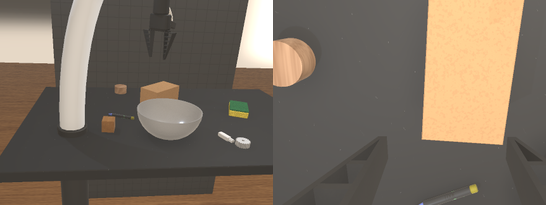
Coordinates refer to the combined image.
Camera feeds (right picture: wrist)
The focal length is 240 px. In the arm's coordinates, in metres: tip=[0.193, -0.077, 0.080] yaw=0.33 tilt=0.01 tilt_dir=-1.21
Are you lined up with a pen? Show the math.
Pen: pixel (447, 197)
Going straight down, the gripper lands at: (446, 83)
Offset right in the picture ≈ 0.001 m
Offset up in the picture ≈ -0.186 m
Picture right, in the arm's axes = (cos(yaw), sin(yaw)) = (cos(0.33), sin(0.33)) = (0.946, 0.324)
Picture up, in the arm's axes = (-sin(yaw), cos(yaw)) = (-0.324, 0.946)
Move = offset right × picture right + offset up × picture up = 0.001 × (0.946, 0.324) + (-0.186) × (-0.324, 0.946) = (0.061, -0.176) m
New position = tip + move = (0.193, -0.077) + (0.061, -0.176) = (0.254, -0.253) m
Distance to move = √(0.061² + (-0.176)²) = 0.186 m
Lined up (within 0.02 m)? 0.186 ≥ 0.02, so no
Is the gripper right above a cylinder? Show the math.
Cylinder: pixel (284, 61)
Going straight down, the gripper lands at: (446, 83)
Offset right in the picture ≈ -0.180 m
Offset up in the picture ≈ 0.011 m
Picture right, in the arm's axes = (cos(yaw), sin(yaw)) = (cos(0.33), sin(0.33)) = (0.946, 0.324)
Picture up, in the arm's axes = (-sin(yaw), cos(yaw)) = (-0.324, 0.946)
Move = offset right × picture right + offset up × picture up = -0.180 × (0.946, 0.324) + 0.011 × (-0.324, 0.946) = (-0.174, -0.048) m
New position = tip + move = (0.193, -0.077) + (-0.174, -0.048) = (0.019, -0.125) m
Distance to move = √((-0.174)² + (-0.048)²) = 0.180 m
Lined up (within 0.02 m)? 0.180 ≥ 0.02, so no
